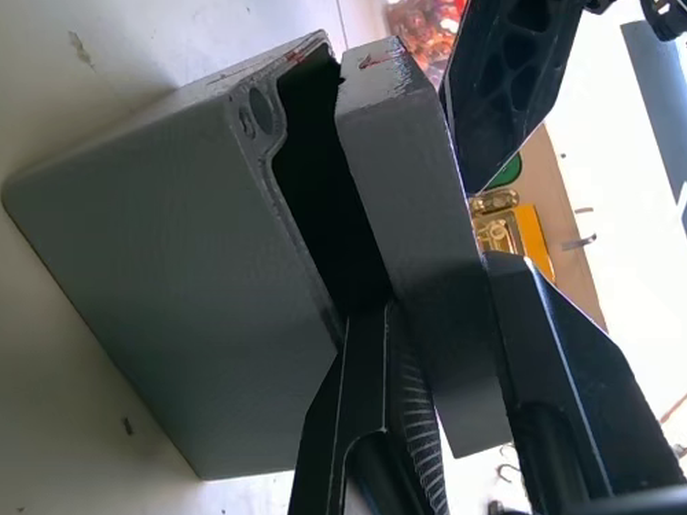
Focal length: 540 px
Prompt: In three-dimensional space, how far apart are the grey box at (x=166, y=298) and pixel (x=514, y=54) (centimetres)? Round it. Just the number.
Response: 9

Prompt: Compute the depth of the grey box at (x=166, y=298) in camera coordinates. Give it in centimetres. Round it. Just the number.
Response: 9

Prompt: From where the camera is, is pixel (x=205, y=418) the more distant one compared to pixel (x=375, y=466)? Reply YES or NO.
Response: YES

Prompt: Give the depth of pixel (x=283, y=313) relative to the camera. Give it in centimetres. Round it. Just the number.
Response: 9

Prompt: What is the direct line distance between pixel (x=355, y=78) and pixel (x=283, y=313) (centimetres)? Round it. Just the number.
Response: 4

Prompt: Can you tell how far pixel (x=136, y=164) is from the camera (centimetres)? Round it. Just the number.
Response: 8

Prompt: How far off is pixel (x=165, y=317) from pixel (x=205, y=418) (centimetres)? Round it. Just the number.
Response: 2

